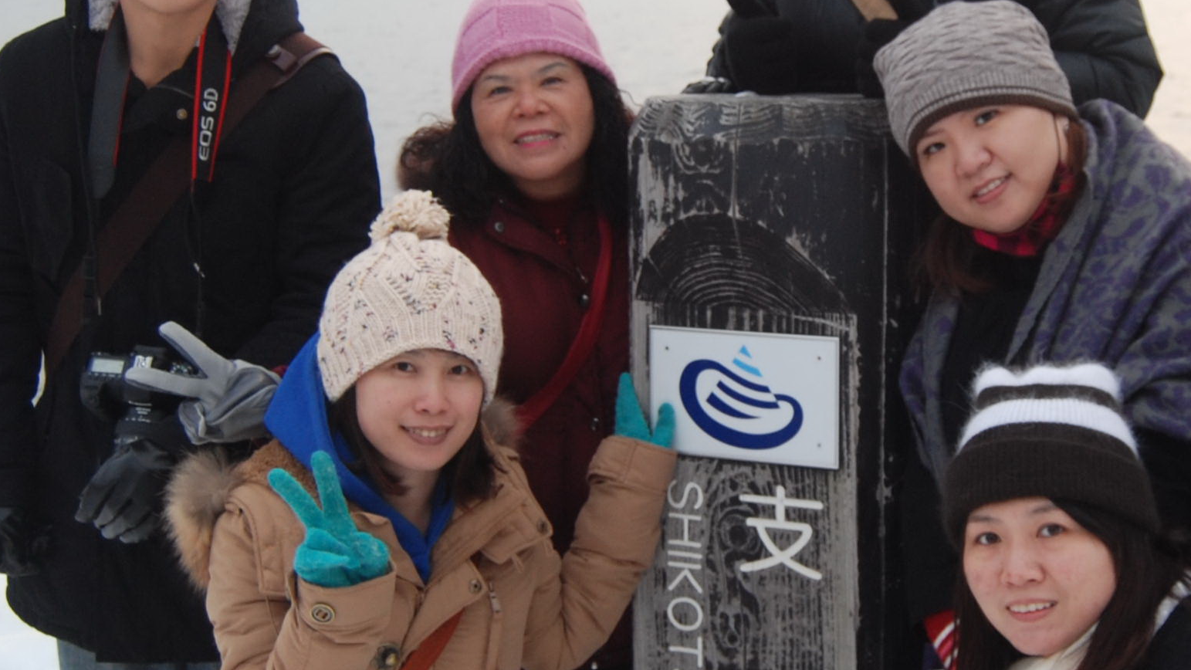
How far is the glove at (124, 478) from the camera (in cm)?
252.7
